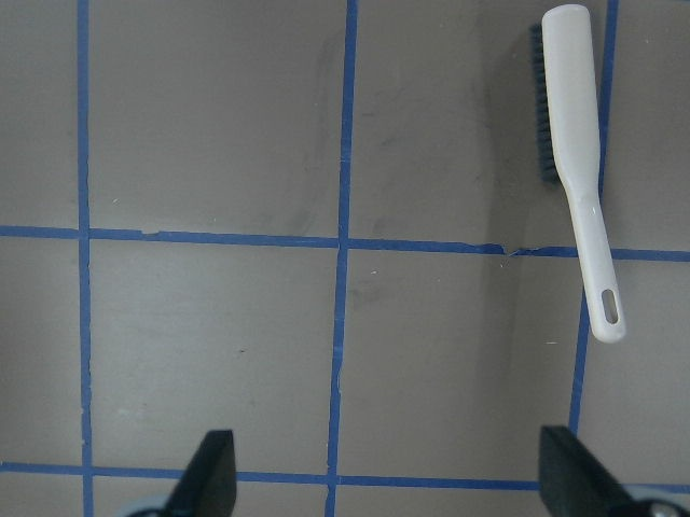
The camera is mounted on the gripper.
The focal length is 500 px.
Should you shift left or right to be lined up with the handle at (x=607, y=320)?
right

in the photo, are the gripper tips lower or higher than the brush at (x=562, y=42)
lower

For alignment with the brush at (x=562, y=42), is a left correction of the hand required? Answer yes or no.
no

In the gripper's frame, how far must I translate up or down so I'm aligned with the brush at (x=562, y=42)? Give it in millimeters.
up by 211 mm

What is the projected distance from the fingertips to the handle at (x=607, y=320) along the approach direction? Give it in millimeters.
around 241 mm

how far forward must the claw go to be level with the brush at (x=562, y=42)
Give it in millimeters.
around 264 mm

